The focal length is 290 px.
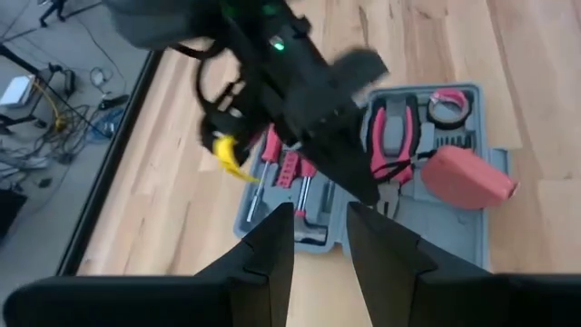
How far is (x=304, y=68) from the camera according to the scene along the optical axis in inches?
7.86

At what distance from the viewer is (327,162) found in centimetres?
22.3

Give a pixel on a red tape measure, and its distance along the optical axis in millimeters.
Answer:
(468, 177), 242 millimeters

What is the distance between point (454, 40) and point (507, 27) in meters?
0.057

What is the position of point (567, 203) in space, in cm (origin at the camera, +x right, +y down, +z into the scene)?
(24.4, 3.2, 25.8)

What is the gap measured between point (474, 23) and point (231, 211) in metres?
0.397

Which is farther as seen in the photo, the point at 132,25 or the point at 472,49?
the point at 472,49

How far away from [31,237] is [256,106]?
2.536 m

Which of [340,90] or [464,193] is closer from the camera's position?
[340,90]

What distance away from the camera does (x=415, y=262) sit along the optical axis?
0.063 meters

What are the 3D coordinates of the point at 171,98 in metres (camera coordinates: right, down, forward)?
(-0.229, -0.127, 0.551)

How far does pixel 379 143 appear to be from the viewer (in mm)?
330

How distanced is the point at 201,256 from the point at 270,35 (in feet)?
0.945

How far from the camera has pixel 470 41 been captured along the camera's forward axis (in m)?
0.363

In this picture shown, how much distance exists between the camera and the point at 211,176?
42.9 cm

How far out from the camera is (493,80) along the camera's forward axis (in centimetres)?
33.1

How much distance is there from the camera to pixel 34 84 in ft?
8.653

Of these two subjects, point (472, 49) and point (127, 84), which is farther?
point (127, 84)
